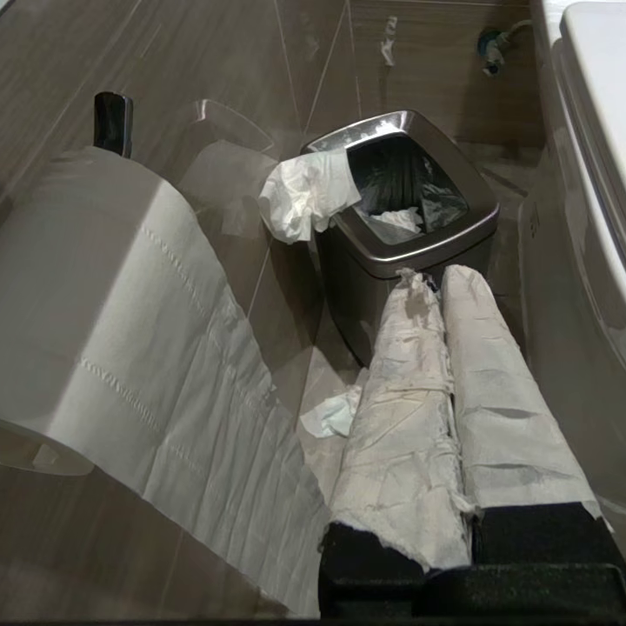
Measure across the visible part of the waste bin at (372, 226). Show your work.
Real size ≈ 21.4 cm
Endpoints: (320, 267), (464, 156)
Size in pixels = √((464 - 320)² + (267 - 156)²) = 182 px
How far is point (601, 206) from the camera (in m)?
0.45
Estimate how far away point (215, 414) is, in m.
0.25
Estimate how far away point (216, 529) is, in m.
0.26
